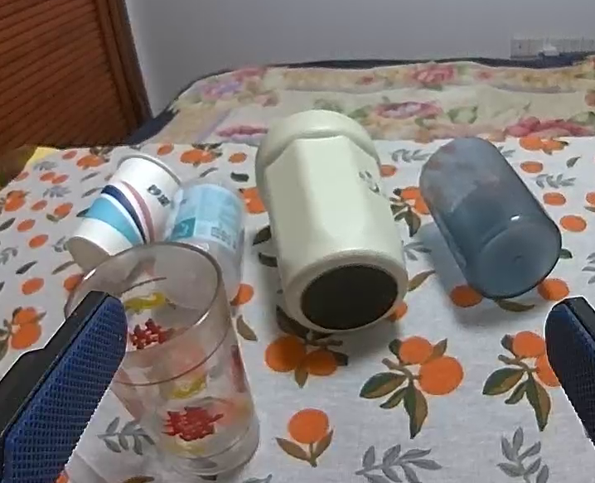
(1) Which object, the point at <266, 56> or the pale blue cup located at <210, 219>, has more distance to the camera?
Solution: The point at <266, 56> is the more distant one.
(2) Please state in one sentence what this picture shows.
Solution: The picture shows several cups and a pale bottle-like container on a white cloth printed with orange fruit and leaves, with the dark and blue fingers of a gripper visible at the edges.
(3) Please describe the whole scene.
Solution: A clear tumbler with red and yellow decorations stands at the front left of a fabric printed with orange fruit, while a striped paper cup, a translucent cup with light blue markings, a cream-coloured container and a translucent grey-blue cup are arranged behind and to the right of it. Blue and black gripper fingers enter from the left and right edges. In the background are a floral fabric, a pale wall and a brown slatted panel.
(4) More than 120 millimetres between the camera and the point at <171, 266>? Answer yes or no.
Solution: yes
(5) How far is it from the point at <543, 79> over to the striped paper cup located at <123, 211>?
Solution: ~1240 millimetres
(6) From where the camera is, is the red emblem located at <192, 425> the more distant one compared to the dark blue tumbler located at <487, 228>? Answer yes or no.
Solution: no
